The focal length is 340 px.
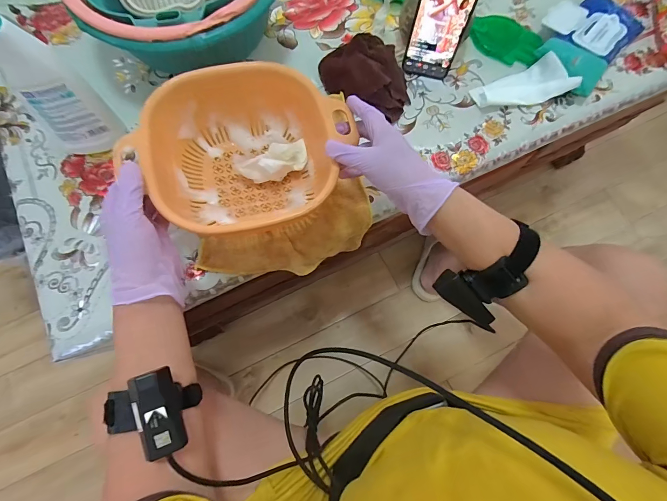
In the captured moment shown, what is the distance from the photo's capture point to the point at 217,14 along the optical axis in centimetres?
43.8

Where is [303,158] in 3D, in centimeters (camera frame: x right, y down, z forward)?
(-4.4, -13.3, 49.2)

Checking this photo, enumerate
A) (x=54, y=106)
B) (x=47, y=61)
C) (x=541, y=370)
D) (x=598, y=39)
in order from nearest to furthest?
(x=47, y=61) → (x=54, y=106) → (x=541, y=370) → (x=598, y=39)

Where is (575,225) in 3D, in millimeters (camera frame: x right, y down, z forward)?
(713, -72, 1004)

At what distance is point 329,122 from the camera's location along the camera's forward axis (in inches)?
16.42

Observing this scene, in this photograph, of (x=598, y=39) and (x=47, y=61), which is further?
(x=598, y=39)

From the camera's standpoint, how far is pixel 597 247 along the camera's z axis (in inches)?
19.07

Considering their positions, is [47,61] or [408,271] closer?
[47,61]

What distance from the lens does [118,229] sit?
1.107 feet

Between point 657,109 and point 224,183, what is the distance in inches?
47.04

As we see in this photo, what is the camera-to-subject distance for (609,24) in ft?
1.757

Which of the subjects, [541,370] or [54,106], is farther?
[541,370]

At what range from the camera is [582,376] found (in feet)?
1.074

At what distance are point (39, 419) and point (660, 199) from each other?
5.919 feet

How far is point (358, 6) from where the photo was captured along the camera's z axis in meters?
0.600

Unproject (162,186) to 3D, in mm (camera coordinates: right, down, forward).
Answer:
(-200, -75, 395)

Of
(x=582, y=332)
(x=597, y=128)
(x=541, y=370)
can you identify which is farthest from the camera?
(x=597, y=128)

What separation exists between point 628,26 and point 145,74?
0.787m

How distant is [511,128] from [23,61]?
2.090ft

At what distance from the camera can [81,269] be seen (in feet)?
1.532

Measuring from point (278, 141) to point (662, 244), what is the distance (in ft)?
3.693

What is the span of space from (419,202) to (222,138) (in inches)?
12.66

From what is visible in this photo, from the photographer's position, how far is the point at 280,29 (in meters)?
0.584
